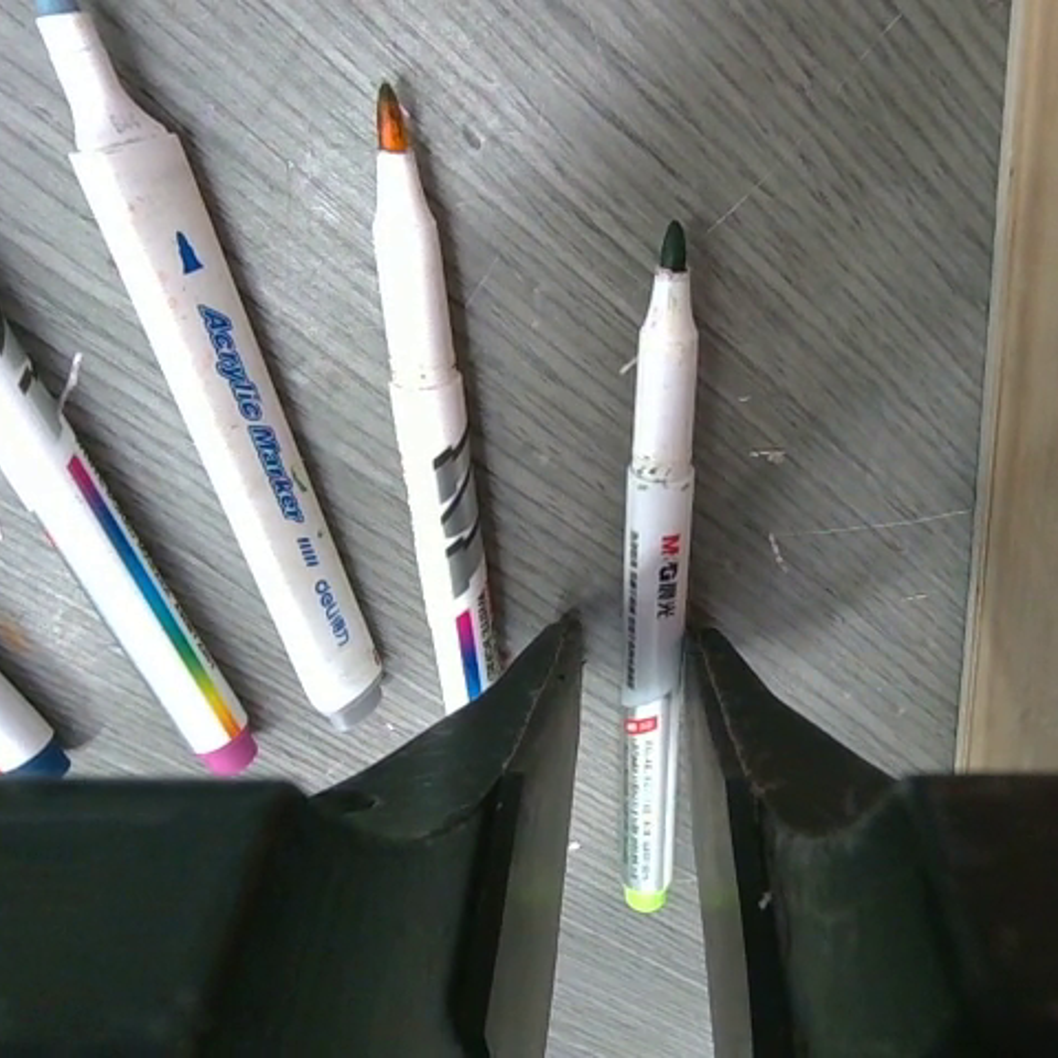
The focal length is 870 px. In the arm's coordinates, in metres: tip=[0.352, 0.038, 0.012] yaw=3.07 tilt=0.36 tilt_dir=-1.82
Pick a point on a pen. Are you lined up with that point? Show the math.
Pen: at (133, 166)
Going straight down, the gripper lands at: (630, 642)
Error right in the image: about -0.058 m
Error up in the image: about 0.078 m
Image right, in the arm's axes = (cos(yaw), sin(yaw)) = (cos(3.07), sin(3.07)) = (-0.997, 0.072)
Image up, in the arm's axes = (-sin(yaw), cos(yaw)) = (-0.072, -0.997)
Move = error right * image right + error up * image up = -0.058 * (-0.997, 0.072) + 0.078 * (-0.072, -0.997) = (0.052, -0.082) m
New position = tip + move = (0.352, 0.038) + (0.052, -0.082) = (0.404, -0.044) m
Distance to move = sqrt(0.052^2 + (-0.082)^2) = 0.097 m
Lined up (within 0.02 m)? 0.097 >= 0.02, so no
